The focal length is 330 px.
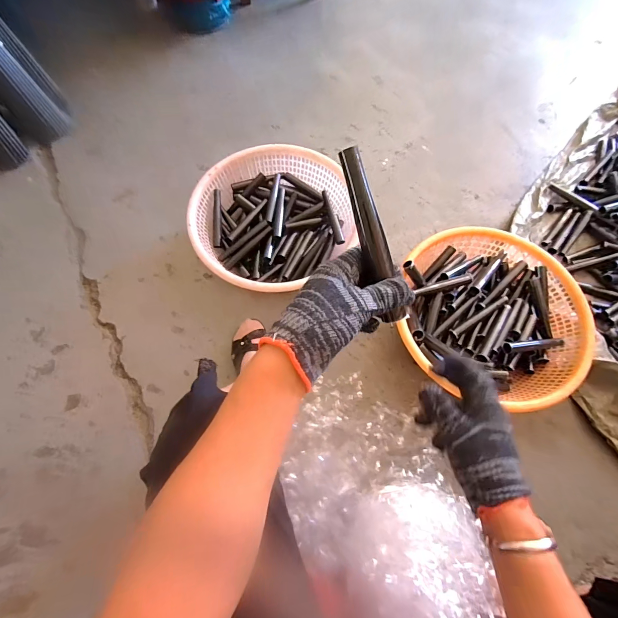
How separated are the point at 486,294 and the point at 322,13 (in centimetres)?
124.5

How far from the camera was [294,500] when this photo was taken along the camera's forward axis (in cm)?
63.2

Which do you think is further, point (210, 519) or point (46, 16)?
point (46, 16)

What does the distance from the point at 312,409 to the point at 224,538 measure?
1.604 feet

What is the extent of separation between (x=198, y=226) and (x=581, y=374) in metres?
0.859

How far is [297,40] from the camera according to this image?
46.79 inches

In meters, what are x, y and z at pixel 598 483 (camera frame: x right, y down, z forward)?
(0.610, 0.368, 0.698)

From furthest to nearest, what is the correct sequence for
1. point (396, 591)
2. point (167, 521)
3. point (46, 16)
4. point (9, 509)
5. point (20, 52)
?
point (46, 16)
point (20, 52)
point (9, 509)
point (396, 591)
point (167, 521)

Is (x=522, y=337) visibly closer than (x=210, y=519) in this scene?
No

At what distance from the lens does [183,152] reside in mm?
953

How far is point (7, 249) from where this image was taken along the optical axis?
34.12 inches

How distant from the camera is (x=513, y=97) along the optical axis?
114.7cm

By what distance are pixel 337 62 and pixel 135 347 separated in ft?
3.793

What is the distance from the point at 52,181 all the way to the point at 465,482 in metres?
1.202

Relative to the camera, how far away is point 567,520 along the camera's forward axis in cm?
66.9

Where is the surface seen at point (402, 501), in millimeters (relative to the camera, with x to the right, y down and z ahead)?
(157, 324, 558)

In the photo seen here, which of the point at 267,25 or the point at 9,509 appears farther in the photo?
the point at 267,25

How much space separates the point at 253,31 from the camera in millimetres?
1205

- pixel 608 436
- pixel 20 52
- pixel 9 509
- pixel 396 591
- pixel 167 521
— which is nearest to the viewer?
pixel 167 521

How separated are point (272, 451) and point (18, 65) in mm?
1261

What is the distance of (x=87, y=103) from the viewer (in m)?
1.034

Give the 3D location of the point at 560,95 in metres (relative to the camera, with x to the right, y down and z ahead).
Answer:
(0.856, -0.726, 1.127)

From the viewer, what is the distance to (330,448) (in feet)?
2.206
